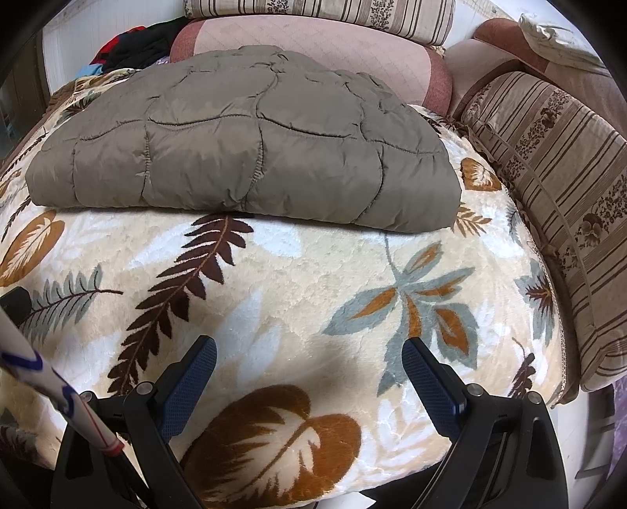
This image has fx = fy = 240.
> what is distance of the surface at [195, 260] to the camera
The camera is 18.6cm from the surface at [195, 260].
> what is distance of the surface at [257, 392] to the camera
The camera is 14.6cm from the surface at [257, 392].
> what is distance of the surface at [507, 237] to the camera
The camera is 28.4cm from the surface at [507, 237].
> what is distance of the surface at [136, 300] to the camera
The camera is 15.5cm from the surface at [136, 300].
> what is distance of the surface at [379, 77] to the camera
The camera is 45.1cm from the surface at [379, 77].
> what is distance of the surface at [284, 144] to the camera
The camera is 16.2cm from the surface at [284, 144].
